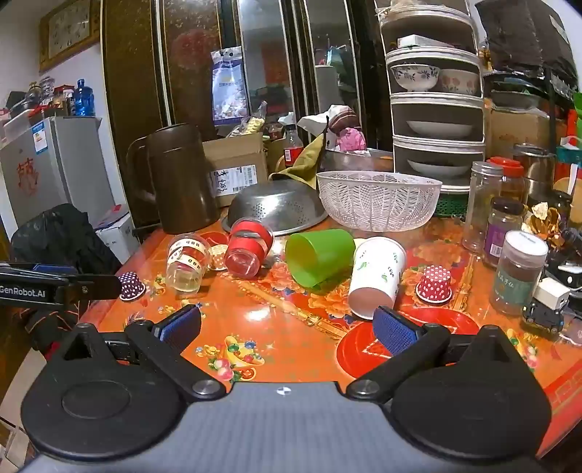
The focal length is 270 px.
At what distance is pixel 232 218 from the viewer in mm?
605

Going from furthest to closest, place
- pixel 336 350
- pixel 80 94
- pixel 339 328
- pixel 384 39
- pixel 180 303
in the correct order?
pixel 80 94 → pixel 384 39 → pixel 180 303 → pixel 339 328 → pixel 336 350

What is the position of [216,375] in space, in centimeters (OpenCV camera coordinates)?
(-7.2, 13.5, 24.8)

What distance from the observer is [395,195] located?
0.39 metres

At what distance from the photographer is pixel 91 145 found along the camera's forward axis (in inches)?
52.42

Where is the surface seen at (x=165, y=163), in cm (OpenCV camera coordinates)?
(-28.1, -18.3, 56.5)

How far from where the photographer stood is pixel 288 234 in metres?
0.54

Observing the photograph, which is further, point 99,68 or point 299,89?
point 99,68

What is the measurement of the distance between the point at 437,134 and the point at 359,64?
800mm

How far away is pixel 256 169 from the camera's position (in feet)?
2.40

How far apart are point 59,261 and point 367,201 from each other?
3.863 feet

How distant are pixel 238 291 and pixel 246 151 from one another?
1.514ft

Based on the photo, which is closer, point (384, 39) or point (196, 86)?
point (384, 39)

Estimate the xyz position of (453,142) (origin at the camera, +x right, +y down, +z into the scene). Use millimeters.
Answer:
(336, -203, 448)

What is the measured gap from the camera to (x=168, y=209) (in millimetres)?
610

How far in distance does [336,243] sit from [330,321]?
0.339 ft

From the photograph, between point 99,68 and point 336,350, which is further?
point 99,68

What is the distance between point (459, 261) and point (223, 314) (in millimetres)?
362

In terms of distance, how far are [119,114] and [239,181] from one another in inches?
33.04

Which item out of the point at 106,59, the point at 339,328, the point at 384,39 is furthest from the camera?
the point at 106,59

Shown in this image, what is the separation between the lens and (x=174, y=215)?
0.61 meters

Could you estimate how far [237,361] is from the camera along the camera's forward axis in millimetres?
264

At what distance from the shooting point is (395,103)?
521 mm
